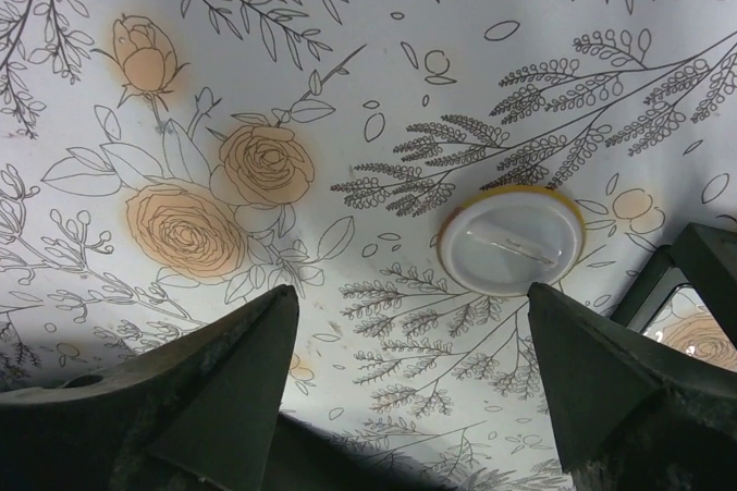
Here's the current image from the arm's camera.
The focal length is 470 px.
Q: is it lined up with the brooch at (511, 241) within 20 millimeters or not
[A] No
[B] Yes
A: [A] No
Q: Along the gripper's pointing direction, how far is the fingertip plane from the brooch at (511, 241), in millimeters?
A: 6 millimeters
